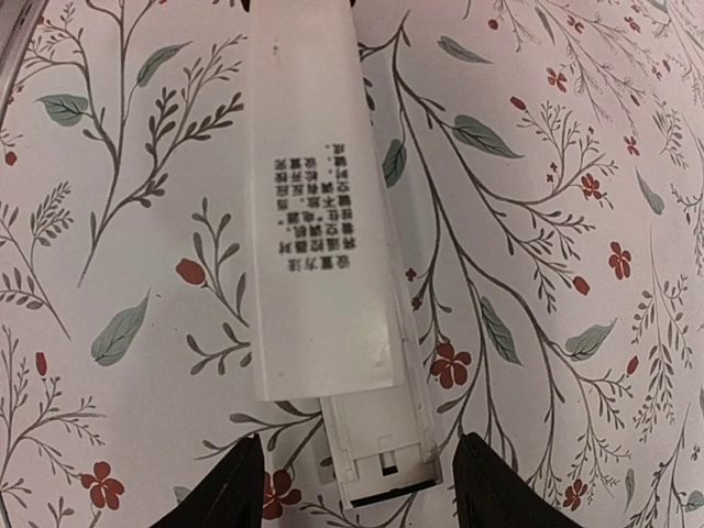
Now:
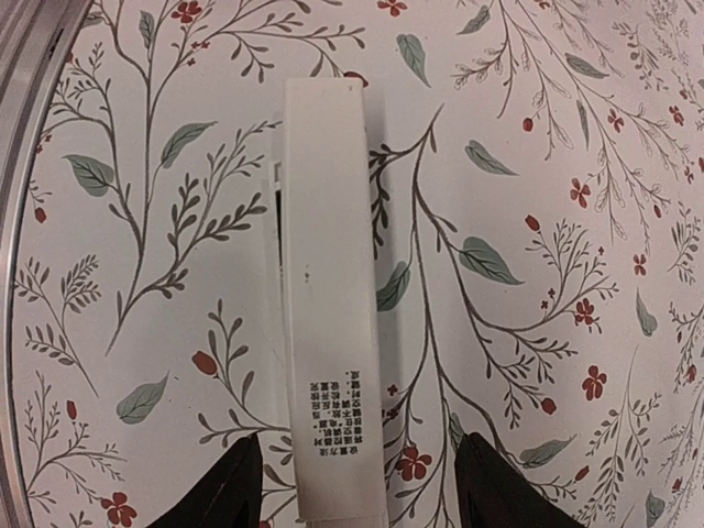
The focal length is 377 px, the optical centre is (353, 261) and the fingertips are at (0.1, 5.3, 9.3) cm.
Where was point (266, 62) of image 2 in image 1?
out of view
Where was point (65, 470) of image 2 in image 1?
[38, 445]
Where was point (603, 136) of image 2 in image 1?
[566, 36]
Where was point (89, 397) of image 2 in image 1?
[60, 342]
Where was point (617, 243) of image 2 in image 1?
[604, 125]
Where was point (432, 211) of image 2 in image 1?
[417, 94]
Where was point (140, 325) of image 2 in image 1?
[116, 242]
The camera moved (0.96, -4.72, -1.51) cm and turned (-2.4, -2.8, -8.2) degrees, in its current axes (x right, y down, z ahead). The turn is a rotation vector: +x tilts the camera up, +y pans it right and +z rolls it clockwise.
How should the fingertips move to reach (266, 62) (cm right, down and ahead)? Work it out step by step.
Same point in image 1: out of view, so can't triangulate
Depth by eye ≈ 14.8 cm
Right of the camera ≈ -3.9 cm
Down from the camera ≈ -8.9 cm
From the fingertips = (right, down, depth) − fingertips = (-3.9, -8.9, 14.8) − (0.1, 5.3, 9.3) = (-4.0, -14.2, 5.5) cm
Would closing now pinch that exact spot? no
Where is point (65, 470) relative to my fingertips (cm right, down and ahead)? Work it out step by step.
Same point in image 1: (38, 445)
Lens distortion: too large to triangulate
Depth by eye ≈ 11.7 cm
Right of the camera ≈ -13.1 cm
Down from the camera ≈ 9.5 cm
From the fingertips = (right, down, depth) − fingertips = (-13.1, 9.5, 11.7) − (0.1, 5.3, 9.3) = (-13.2, 4.2, 2.4) cm
Would closing now pinch that exact spot? no
